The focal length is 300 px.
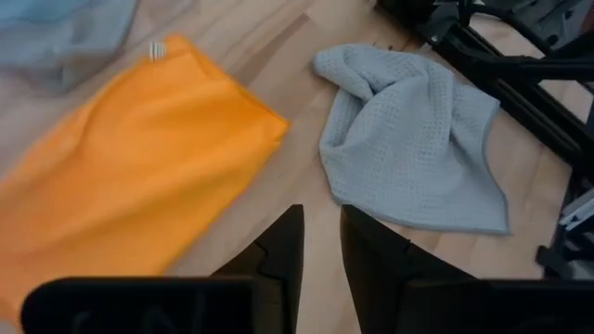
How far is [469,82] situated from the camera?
0.470 meters

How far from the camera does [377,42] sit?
44.6 centimetres

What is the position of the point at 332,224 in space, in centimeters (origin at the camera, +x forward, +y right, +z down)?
(33.9, 3.8, 6.2)

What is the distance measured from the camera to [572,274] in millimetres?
402

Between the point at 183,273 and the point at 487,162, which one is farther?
the point at 487,162

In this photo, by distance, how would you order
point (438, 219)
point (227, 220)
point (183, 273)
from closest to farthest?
point (183, 273) < point (227, 220) < point (438, 219)

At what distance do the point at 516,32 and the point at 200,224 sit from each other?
640 millimetres

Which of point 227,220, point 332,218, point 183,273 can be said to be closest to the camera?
point 183,273

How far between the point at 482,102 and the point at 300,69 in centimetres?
26.1

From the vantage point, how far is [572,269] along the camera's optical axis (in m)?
0.405

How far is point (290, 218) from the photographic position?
9.3 centimetres

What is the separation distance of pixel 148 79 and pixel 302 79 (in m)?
0.180

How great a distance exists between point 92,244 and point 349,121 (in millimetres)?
296

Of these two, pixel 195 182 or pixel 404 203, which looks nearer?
pixel 195 182

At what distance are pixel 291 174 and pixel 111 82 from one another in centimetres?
21.2

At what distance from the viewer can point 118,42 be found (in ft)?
1.051

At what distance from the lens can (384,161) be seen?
365 millimetres

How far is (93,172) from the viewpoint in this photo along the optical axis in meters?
0.279

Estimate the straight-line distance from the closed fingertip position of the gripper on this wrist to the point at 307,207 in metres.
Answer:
0.229

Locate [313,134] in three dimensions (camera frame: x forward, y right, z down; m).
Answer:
(0.368, 0.017, -0.044)

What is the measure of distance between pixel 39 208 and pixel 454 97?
49.3 cm

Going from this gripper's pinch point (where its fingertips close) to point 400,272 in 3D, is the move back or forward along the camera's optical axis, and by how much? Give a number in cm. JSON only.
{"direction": "back", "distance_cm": 4.8}

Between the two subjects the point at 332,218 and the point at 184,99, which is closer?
the point at 184,99

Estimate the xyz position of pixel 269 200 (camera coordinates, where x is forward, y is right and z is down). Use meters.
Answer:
(0.327, -0.032, 0.033)

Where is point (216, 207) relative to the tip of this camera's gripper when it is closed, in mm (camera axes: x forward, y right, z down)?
(190, -92, 18)

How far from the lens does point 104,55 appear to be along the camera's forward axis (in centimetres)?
30.9

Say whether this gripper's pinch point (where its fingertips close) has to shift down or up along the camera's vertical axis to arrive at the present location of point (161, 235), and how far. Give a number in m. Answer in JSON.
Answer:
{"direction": "down", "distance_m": 0.041}
